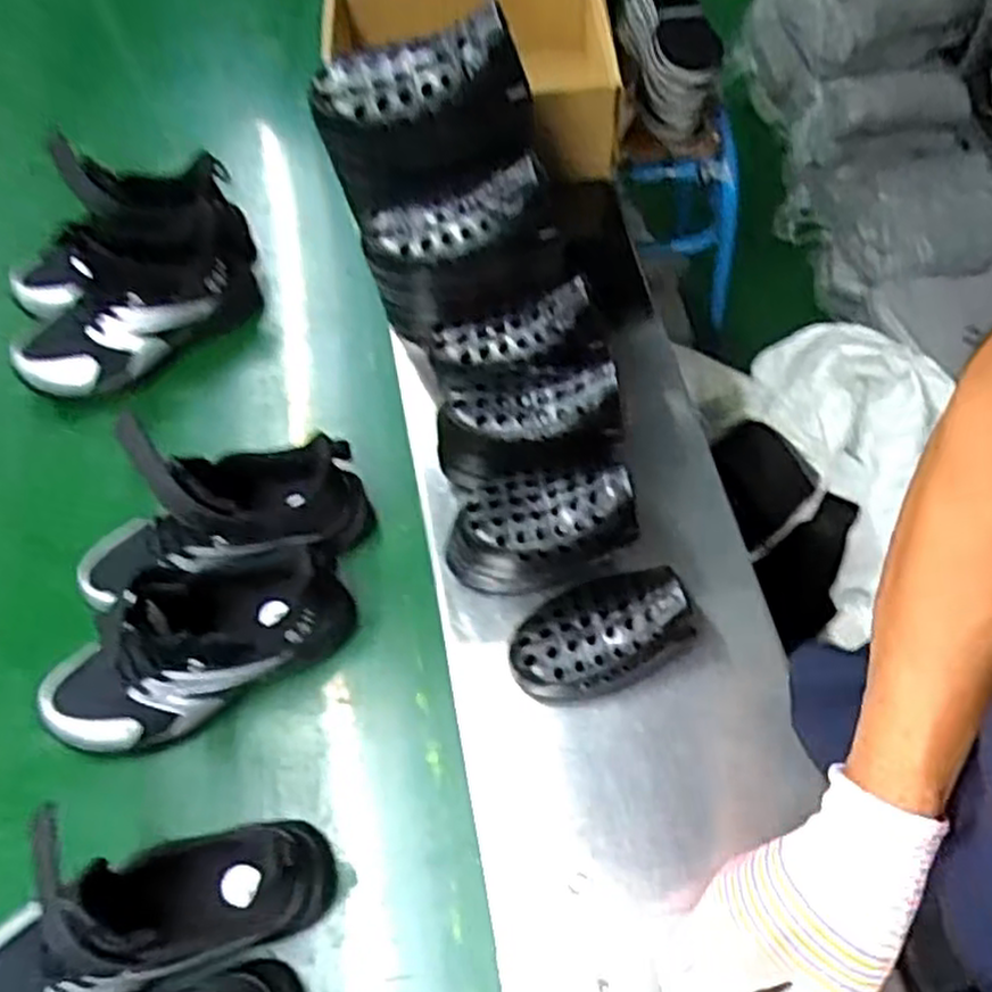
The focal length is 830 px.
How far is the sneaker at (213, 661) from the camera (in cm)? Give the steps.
Edge pixels: (43, 723), (335, 561)
True span parallel to the image plane ~ 23.1 cm
Apparent span = sqrt((335 - 43)**2 + (723 - 561)**2) = 334 px
Distance = focal length * true span / apparent span = 830 * 23.1 / 334 = 57.4 cm
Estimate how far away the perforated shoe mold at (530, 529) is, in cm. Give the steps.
Edge pixels: (444, 549), (636, 515)
True span parallel to the image plane ~ 13.6 cm
Apparent span = sqrt((636 - 444)**2 + (549 - 515)**2) = 195 px
Distance = focal length * true span / apparent span = 830 * 13.6 / 195 = 57.9 cm
